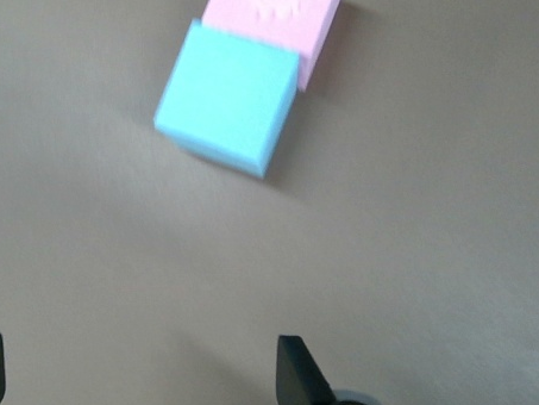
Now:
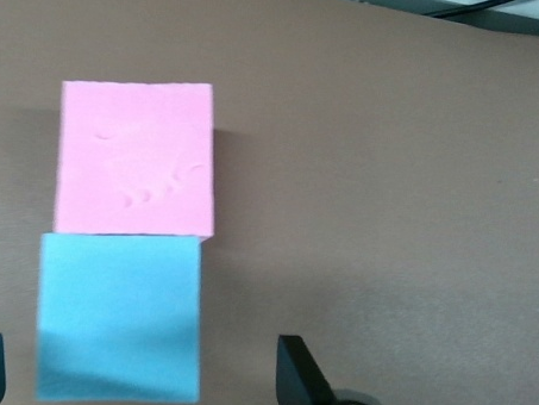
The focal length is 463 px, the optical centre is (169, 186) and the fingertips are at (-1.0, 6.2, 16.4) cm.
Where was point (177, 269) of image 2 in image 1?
[275, 74]
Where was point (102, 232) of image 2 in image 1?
[232, 31]
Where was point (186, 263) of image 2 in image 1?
[283, 72]
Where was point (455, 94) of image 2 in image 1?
out of view
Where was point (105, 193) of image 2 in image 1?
[243, 4]
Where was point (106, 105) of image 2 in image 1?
out of view
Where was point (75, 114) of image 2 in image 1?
out of view
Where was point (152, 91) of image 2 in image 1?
out of view
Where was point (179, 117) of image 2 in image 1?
out of view
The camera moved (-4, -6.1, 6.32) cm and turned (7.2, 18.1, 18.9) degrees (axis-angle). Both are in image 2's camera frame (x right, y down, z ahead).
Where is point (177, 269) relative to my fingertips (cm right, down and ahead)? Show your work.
Match in image 1: (275, 74)
Lens distortion: small
Without the rotation = (275, 74) rotated by (-7.2, -18.1, -18.9) degrees = (97, 131)
Parallax in y = 131 - 269 = -138 px
Pixels from centre = 131 - 186 = -55 px
Depth = (focal length · move down - pixels from centre · move ahead) / parallax = (463 · (-6.1) - (-55) · 6.32) / (-138) = (-2824.3 - (-347.6)) / (-138) = -2476.7 / (-138) = 17.9 cm
Right of the camera = (x - centre x) · depth / focal length = (177 - 169) · 17.9 / 463 = 0.3 cm
Down from the camera = (y - centre y) · depth / focal length = (269 - 186) · 17.9 / 463 = 3.2 cm
From the fingertips = (right, down, depth) - fingertips = (0.3, 3.2, 17.9) - (-1.0, 6.2, 16.4) = (1.3, -3.0, 1.5) cm
Between the fingers? no
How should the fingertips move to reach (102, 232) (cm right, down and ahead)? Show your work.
Match in image 1: (232, 31)
Lens distortion: small
Without the rotation = (232, 31) rotated by (-7.2, -18.1, -18.9) degrees = (43, 102)
Parallax in y = 102 - 232 = -130 px
Pixels from centre = 102 - 186 = -84 px
Depth = (focal length · move down - pixels from centre · move ahead) / parallax = (463 · (-6.1) - (-84) · 6.32) / (-130) = (-2824.3 - (-530.88)) / (-130) = -2293.42 / (-130) = 17.6 cm
Right of the camera = (x - centre x) · depth / focal length = (102 - 169) · 17.6 / 463 = -2.5 cm
Down from the camera = (y - centre y) · depth / focal length = (232 - 186) · 17.6 / 463 = 1.7 cm
From the fingertips = (right, down, depth) - fingertips = (-2.5, 1.7, 17.6) - (-1.0, 6.2, 16.4) = (-1.5, -4.5, 1.2) cm
Between the fingers? no
